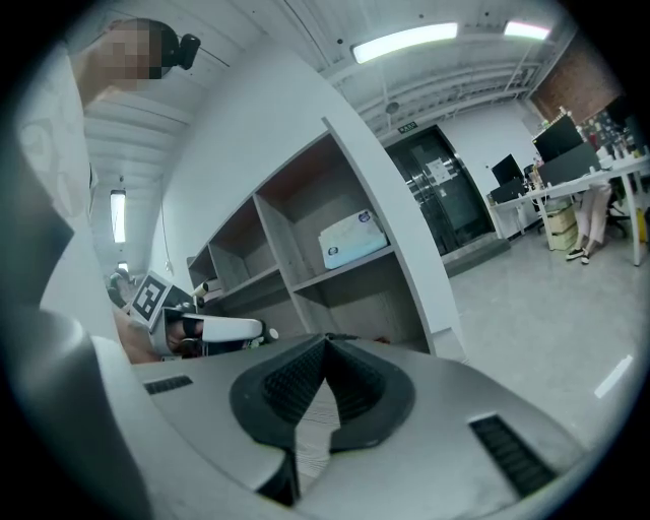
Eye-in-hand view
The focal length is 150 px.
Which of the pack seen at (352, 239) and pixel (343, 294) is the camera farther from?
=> Pixel (343, 294), by depth.
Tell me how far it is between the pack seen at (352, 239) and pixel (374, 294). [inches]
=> It comes to 7.5 in.
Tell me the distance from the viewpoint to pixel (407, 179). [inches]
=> Pixel (407, 179) sits about 99.2 in away.
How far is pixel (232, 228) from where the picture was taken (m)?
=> Estimated at 0.494 m.
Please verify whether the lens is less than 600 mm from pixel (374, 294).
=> yes
